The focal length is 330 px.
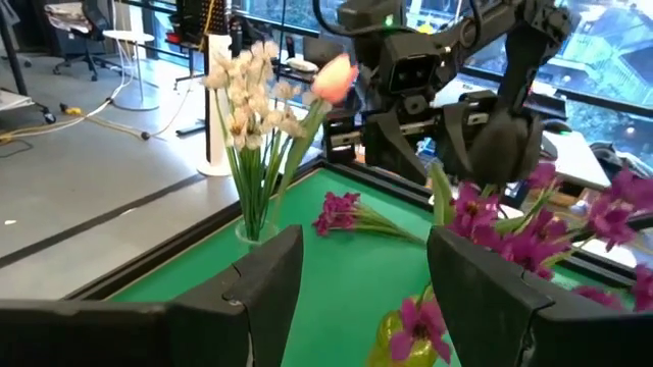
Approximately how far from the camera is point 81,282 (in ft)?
4.93

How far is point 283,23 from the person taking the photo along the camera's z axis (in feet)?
11.04

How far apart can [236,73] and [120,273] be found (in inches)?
12.81

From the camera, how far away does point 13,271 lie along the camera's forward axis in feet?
4.91

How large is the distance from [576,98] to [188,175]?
340.9cm

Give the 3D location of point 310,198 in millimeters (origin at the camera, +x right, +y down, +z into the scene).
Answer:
(-40, 24, 716)

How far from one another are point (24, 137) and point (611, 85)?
4849mm

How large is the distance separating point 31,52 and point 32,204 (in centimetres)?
322.8

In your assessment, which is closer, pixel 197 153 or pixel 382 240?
pixel 382 240

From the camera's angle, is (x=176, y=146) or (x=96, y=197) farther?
(x=176, y=146)

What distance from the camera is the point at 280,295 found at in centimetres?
8.1

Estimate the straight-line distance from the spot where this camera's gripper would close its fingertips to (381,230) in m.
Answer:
0.54

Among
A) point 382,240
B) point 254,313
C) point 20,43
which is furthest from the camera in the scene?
point 20,43

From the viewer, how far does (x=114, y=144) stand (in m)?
2.68

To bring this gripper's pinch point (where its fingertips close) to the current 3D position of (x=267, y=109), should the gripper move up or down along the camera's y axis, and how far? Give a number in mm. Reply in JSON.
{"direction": "up", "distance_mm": 92}

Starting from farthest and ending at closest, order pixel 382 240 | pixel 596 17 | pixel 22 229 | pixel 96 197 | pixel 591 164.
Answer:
pixel 596 17 > pixel 96 197 > pixel 22 229 > pixel 591 164 > pixel 382 240

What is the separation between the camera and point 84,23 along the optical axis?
11.854 feet

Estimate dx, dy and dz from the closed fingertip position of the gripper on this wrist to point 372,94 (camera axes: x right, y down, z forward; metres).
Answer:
(0.033, -0.111, 0.219)

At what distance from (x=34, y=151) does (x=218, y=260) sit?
276.8 centimetres

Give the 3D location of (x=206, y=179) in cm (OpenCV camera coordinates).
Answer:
(-90.2, -5.2, 242.4)

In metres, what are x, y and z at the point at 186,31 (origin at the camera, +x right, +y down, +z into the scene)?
(-1.033, -1.127, 2.365)

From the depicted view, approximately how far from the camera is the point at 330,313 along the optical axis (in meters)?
0.46

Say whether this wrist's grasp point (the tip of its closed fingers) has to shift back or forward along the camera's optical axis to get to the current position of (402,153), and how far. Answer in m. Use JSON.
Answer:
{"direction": "forward", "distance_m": 0.172}

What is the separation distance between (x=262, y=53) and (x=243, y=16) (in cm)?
243.0

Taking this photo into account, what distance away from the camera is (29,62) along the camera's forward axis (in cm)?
396.6

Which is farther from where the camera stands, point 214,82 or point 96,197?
point 96,197

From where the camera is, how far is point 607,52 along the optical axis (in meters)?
2.77
